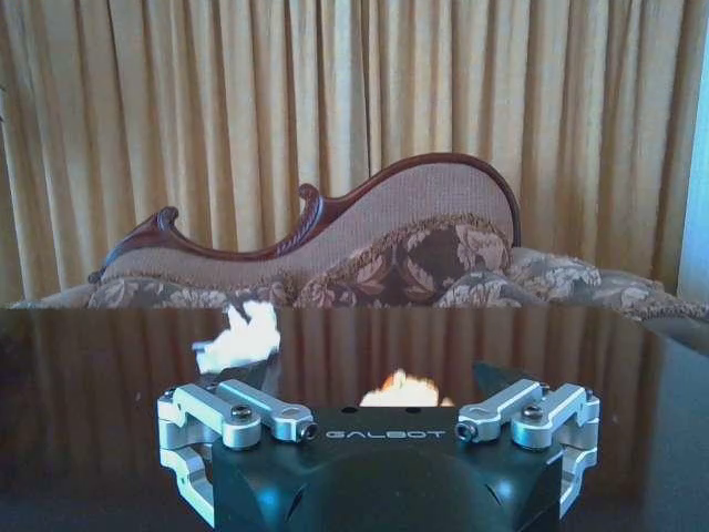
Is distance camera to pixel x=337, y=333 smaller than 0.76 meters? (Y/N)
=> Y.
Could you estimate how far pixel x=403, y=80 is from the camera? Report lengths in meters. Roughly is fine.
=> 2.13
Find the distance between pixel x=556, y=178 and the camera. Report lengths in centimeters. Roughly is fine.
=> 215
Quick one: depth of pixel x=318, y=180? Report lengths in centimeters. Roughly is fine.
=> 214
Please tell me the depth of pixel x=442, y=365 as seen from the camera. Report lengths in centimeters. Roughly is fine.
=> 35
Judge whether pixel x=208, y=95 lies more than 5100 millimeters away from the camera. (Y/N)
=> N.
